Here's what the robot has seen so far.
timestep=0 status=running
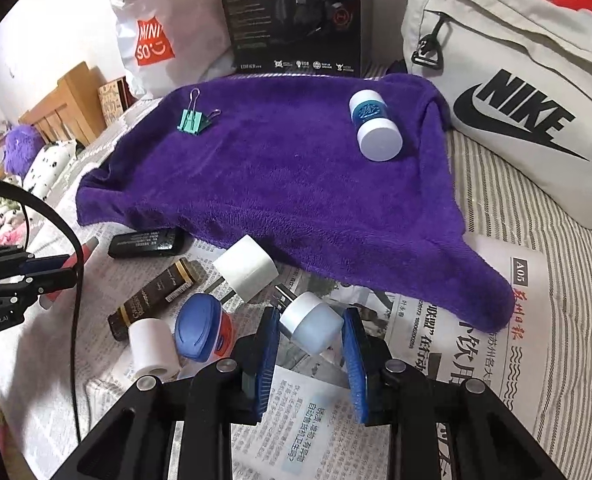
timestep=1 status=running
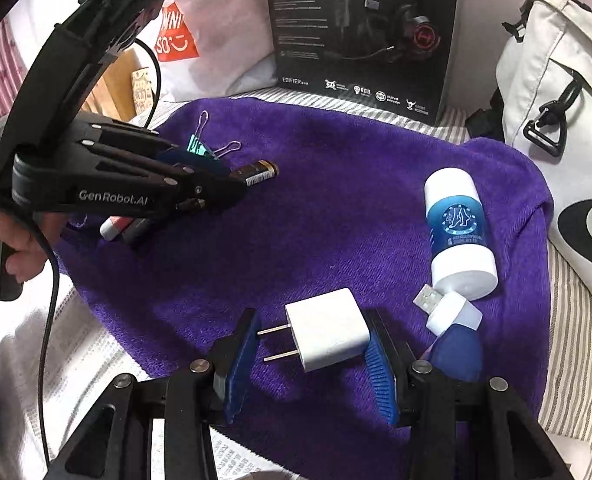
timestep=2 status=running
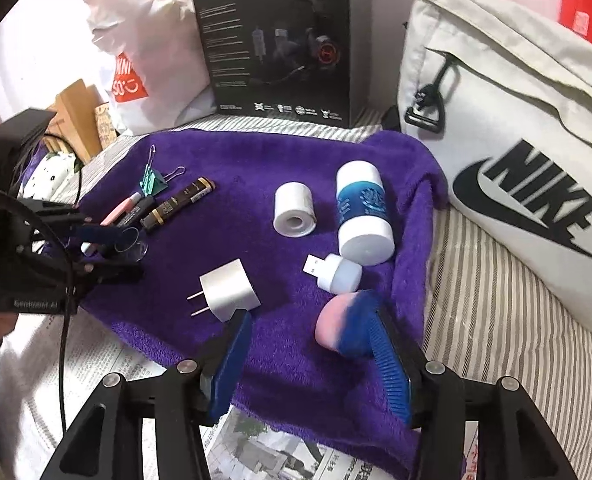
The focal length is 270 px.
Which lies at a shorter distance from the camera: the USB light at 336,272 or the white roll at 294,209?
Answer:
The USB light.
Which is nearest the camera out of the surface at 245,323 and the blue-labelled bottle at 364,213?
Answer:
The surface at 245,323.
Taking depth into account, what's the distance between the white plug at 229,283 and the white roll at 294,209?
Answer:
0.066 m.
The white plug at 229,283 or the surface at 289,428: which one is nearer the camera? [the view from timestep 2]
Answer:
The surface at 289,428.
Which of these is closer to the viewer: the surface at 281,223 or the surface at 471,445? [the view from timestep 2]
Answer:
The surface at 471,445.
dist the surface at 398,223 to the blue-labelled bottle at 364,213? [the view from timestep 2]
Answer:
0.042 m.
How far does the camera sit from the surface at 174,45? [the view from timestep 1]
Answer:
0.240 m.
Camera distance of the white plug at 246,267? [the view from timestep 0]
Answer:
0.148 m.
